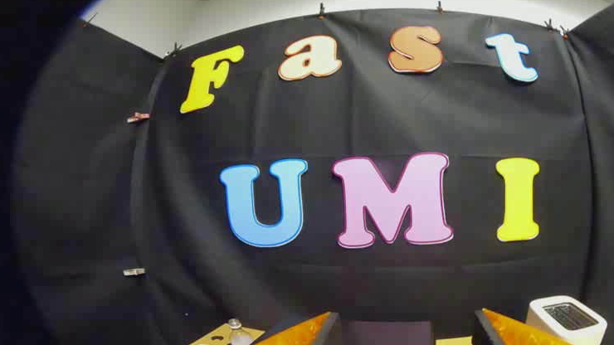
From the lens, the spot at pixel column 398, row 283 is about 71.1 cm away.
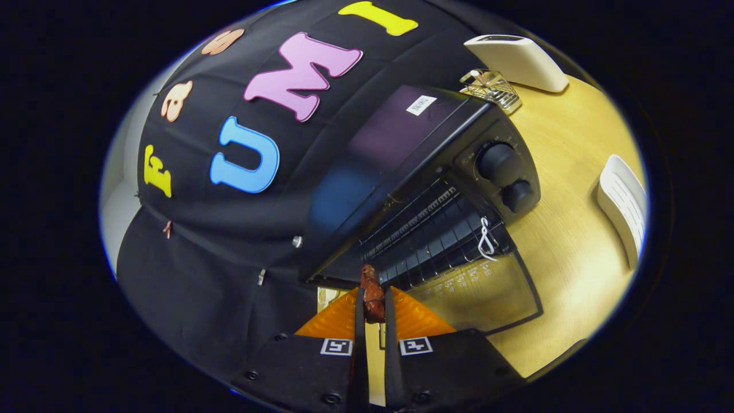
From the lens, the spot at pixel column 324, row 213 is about 26.4 cm away.
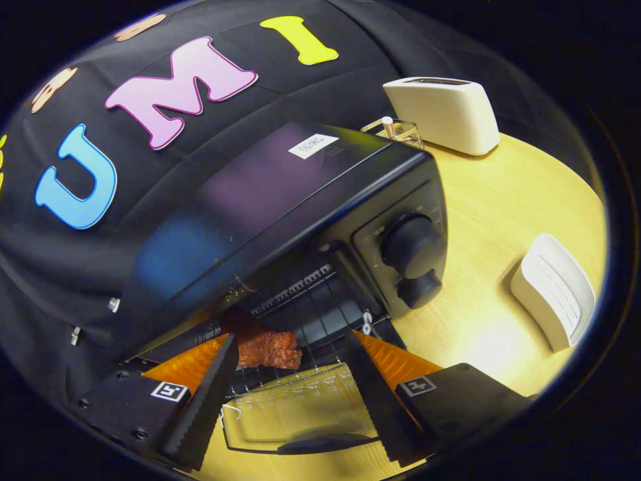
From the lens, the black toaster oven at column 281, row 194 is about 12.0 cm away.
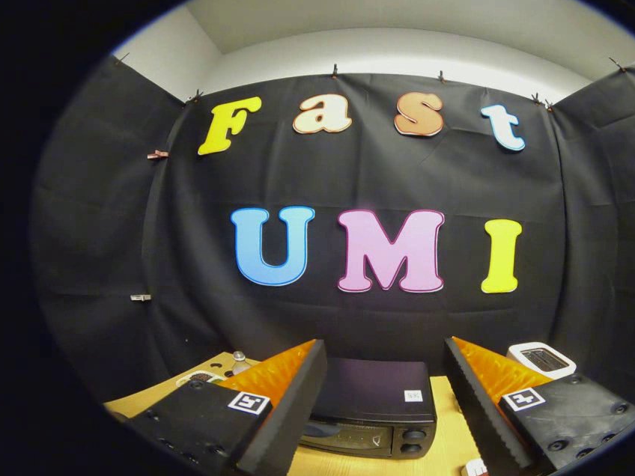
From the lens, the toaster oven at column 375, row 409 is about 27.2 cm away.
